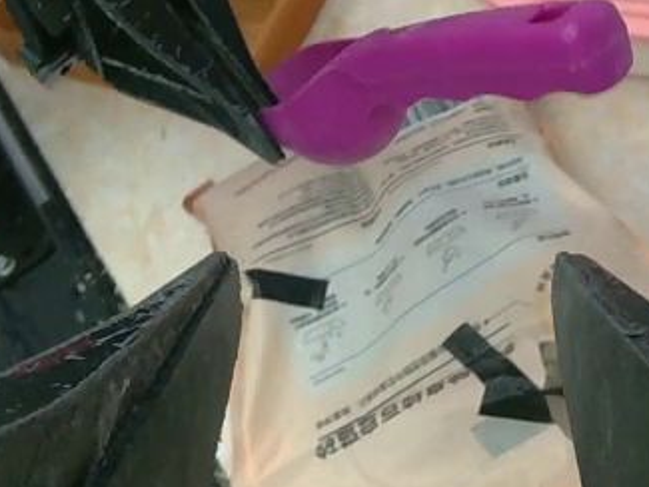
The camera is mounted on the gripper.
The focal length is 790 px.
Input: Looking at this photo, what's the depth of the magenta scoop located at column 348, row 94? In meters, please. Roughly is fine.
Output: About 0.28 m.
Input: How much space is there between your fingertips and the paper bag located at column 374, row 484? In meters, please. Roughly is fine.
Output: Approximately 0.27 m.
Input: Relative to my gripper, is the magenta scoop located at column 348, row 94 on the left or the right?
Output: Left, that's it.
